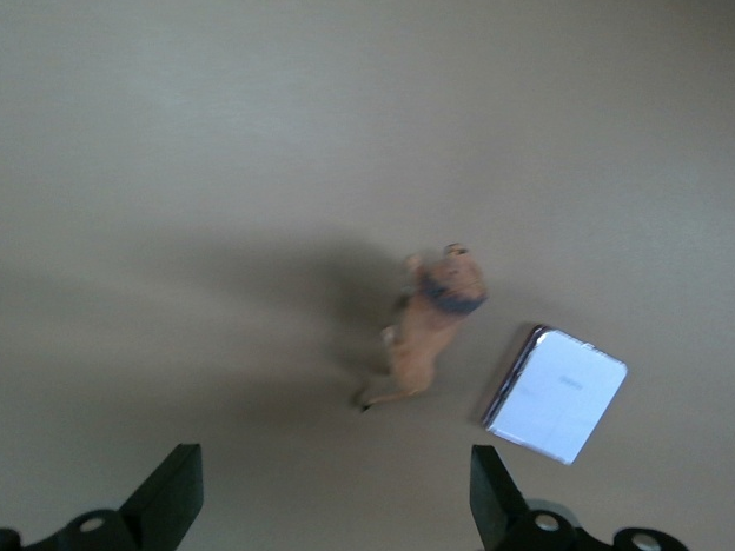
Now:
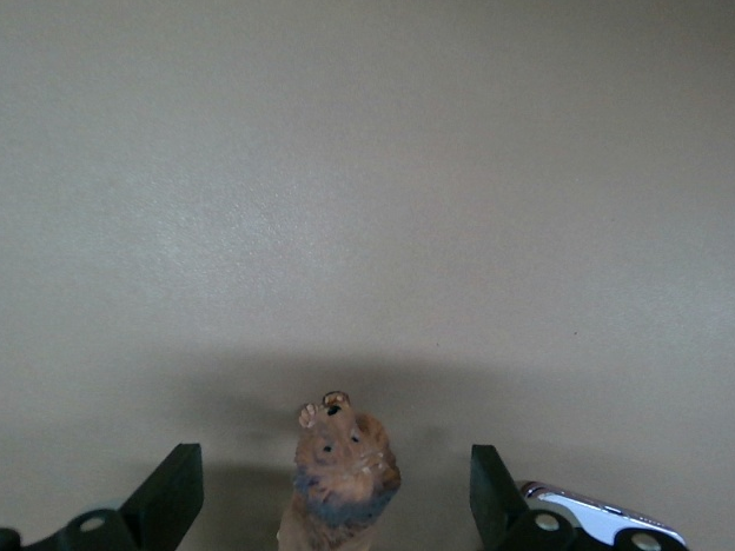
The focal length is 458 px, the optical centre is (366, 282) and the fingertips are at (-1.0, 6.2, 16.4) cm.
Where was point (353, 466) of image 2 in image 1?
[471, 282]
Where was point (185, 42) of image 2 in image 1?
out of view
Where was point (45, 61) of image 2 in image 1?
out of view
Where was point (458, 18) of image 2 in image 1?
out of view
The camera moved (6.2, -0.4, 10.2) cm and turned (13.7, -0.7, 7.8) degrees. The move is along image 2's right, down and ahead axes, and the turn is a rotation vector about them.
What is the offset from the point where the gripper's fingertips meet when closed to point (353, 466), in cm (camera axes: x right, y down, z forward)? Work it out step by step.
In image 1: (471, 282)
Lens distortion: small
Without the rotation = (471, 282) rotated by (-13.7, 0.7, -7.8) degrees = (486, 378)
Parallax in x = 486 - 353 = 133 px
Pixels from centre = 486 - 366 = 120 px
Depth = (focal length * move right - pixels from centre * move ahead) / parallax = (458 * 6.2 - 120 * 10.2) / 133 = (2839.6 - 1224) / 133 = 1615.6 / 133 = 12.1 cm
Right of the camera = (x - centre x) * depth / focal length = (353 - 366) * 12.1 / 458 = -0.3 cm
Down from the camera = (y - centre y) * depth / focal length = (466 - 282) * 12.1 / 458 = 4.9 cm
Offset = (right, down, depth) - fingertips = (-0.3, 4.9, 12.1) - (-1.0, 6.2, 16.4) = (0.7, -1.3, -4.3) cm
Would closing now pinch that exact spot? maybe
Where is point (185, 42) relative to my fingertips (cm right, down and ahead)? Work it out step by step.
In image 1: out of view, so can't triangulate
Depth by eye: about 19.7 cm
Right of the camera: about -7.9 cm
Down from the camera: about -10.5 cm
Offset = (right, down, depth) - fingertips = (-7.9, -10.5, 19.7) - (-1.0, 6.2, 16.4) = (-6.9, -16.7, 3.3) cm
Would closing now pinch that exact spot? no
